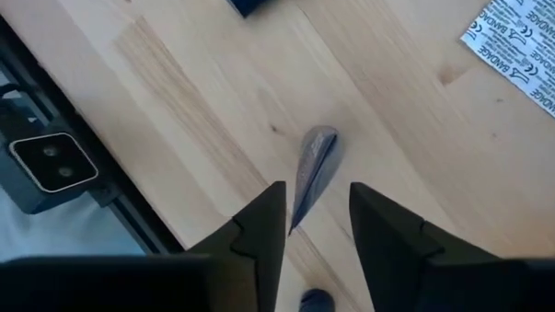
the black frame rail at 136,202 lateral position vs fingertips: Left by 13.9 cm
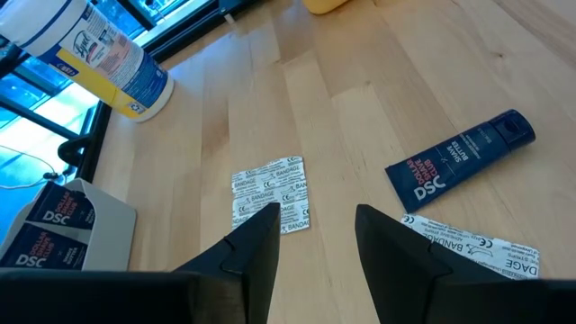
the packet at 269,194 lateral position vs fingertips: Left by 3.3 cm
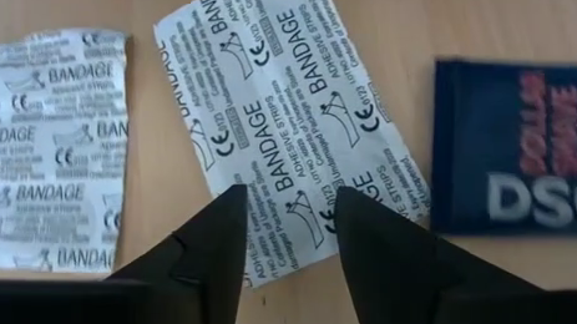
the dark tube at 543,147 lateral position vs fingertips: Right by 5.8 cm
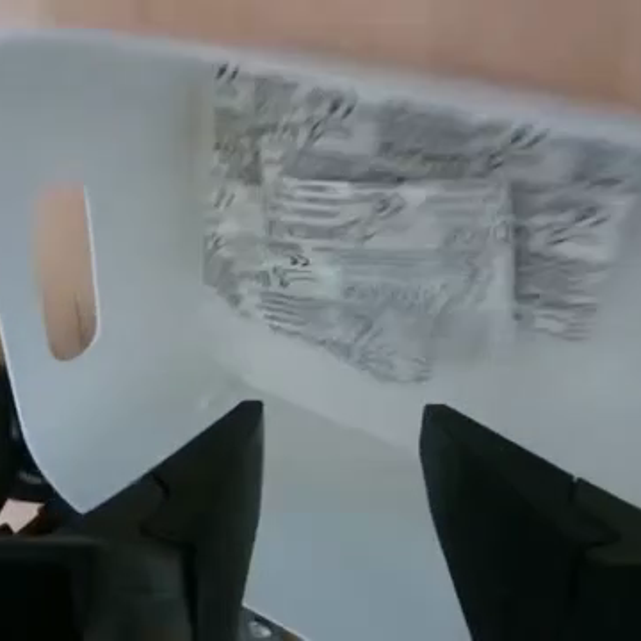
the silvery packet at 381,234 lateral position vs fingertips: Right by 1.8 cm
